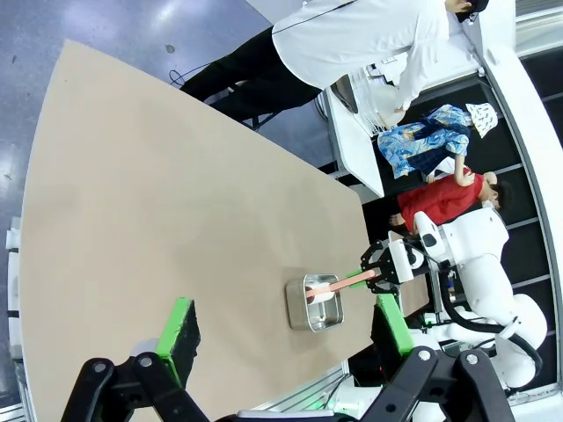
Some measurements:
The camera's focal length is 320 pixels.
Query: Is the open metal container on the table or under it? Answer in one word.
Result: On
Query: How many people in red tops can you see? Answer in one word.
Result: One
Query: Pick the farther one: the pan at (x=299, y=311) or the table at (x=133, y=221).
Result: the pan
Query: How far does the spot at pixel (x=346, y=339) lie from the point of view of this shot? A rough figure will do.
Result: about 34 inches
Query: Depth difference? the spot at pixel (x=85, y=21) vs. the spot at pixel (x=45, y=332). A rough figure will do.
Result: about 37 inches
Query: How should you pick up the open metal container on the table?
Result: Grip its rim and keep it level
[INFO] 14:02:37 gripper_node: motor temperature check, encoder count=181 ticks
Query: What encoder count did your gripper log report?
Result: The log reported an encoder count of 181 ticks.
